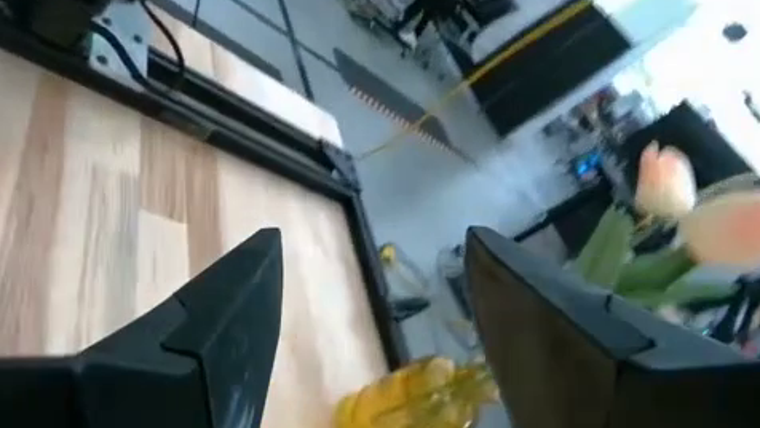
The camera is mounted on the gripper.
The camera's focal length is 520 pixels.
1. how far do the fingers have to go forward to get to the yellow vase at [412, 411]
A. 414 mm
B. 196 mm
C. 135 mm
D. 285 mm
B
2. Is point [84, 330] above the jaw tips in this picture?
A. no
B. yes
A
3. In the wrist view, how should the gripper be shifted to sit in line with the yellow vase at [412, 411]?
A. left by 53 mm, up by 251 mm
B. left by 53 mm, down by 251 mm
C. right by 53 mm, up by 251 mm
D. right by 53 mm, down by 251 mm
D
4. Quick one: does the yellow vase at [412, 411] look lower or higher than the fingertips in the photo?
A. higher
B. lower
B
